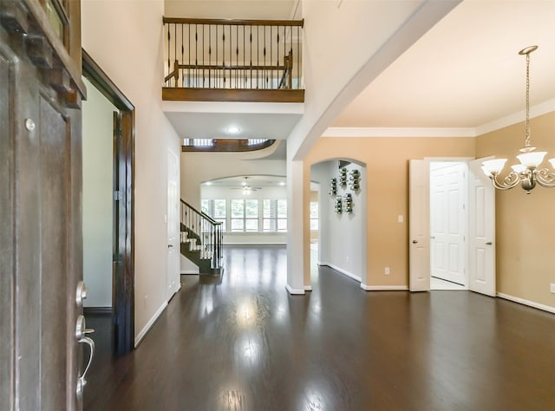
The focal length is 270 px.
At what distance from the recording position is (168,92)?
3.67 meters

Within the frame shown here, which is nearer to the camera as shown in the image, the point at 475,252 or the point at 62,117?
the point at 62,117

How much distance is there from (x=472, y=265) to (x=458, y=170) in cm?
181

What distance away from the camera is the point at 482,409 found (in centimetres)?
191

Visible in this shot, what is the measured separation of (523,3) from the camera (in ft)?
6.81

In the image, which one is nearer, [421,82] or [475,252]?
[421,82]

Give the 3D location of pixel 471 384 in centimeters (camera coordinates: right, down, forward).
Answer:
(154, 142, 218)

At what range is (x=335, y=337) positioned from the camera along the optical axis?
296 centimetres

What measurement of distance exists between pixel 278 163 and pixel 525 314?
5401mm

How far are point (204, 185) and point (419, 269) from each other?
872cm

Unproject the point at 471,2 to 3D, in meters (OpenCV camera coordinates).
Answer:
(1.46, -1.53, 2.07)

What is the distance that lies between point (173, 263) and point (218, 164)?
313cm

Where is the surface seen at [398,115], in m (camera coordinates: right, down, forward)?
(1.88, -1.39, 4.26)

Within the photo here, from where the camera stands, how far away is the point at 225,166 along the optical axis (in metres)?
6.92

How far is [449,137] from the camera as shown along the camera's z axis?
490cm

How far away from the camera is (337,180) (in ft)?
21.2

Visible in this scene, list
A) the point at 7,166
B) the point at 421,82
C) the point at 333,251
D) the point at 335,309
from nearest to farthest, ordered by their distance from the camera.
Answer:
1. the point at 7,166
2. the point at 421,82
3. the point at 335,309
4. the point at 333,251

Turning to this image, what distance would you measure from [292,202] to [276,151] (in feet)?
7.45

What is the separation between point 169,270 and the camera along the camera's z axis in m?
4.15

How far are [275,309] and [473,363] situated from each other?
2225mm

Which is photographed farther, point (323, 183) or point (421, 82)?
point (323, 183)

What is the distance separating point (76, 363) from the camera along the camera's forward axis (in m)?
0.80

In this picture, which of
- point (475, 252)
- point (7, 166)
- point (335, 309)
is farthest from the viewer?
point (475, 252)
